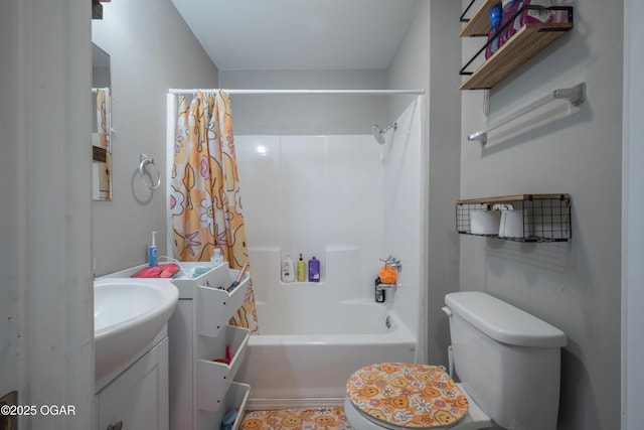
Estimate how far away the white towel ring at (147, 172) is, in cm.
133.1
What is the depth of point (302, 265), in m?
2.283
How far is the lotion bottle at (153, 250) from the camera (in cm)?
132.0
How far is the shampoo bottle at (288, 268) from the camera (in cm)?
227.3
